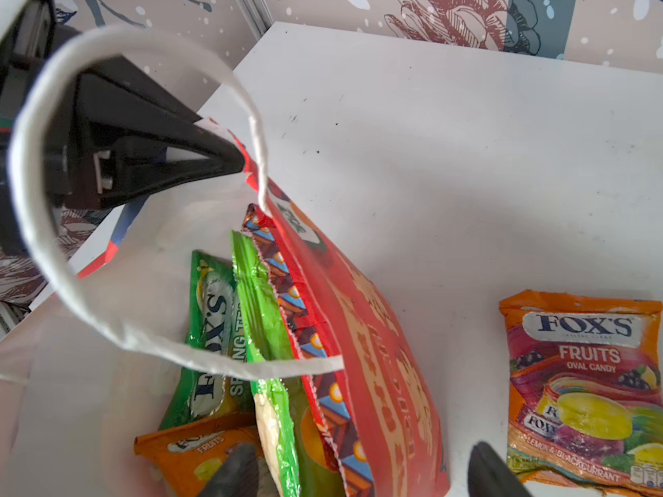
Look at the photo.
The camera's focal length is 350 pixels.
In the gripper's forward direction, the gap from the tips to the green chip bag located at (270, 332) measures 3.6 inches.
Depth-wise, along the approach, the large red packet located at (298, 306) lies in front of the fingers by 2.8 inches.
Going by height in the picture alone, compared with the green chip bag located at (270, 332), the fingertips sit lower.
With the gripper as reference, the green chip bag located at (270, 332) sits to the left.
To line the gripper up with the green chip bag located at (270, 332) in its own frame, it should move 1.9 inches to the left and 1.2 inches down.
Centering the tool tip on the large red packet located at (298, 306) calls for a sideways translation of 1.1 inches to the left.
